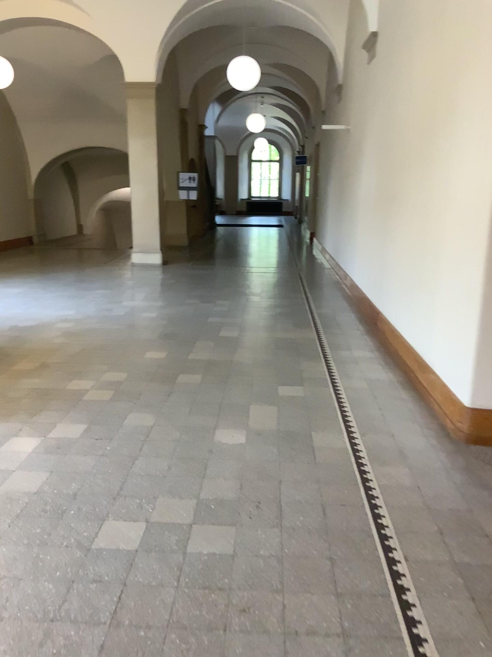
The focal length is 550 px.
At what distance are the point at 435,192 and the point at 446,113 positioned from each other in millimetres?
579

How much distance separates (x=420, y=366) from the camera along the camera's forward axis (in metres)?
4.27

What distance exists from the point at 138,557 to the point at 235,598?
0.45 meters

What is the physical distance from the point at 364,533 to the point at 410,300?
9.38 feet

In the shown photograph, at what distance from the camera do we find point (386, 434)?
133 inches

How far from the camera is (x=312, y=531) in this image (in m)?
2.39

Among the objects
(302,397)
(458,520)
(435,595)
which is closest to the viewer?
(435,595)

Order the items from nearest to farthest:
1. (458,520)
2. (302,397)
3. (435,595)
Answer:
(435,595) → (458,520) → (302,397)

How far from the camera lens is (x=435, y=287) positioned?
4.08m

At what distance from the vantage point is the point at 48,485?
2.72 m

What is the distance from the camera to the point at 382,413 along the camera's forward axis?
3.68m

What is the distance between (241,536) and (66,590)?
73 centimetres

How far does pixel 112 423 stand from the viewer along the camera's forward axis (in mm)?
3434

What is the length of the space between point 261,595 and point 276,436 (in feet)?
4.43

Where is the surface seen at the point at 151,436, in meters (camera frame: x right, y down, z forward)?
(-0.56, 0.69, 3.27)

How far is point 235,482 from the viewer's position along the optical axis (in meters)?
2.79

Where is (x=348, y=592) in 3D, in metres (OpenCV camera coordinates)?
(0.38, 1.01, 2.03)

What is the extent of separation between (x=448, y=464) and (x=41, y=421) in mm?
2456

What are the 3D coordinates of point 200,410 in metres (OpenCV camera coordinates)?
(-0.30, 0.60, 3.67)

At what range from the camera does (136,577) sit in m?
2.09

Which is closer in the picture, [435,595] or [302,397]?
[435,595]

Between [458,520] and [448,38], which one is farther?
[448,38]
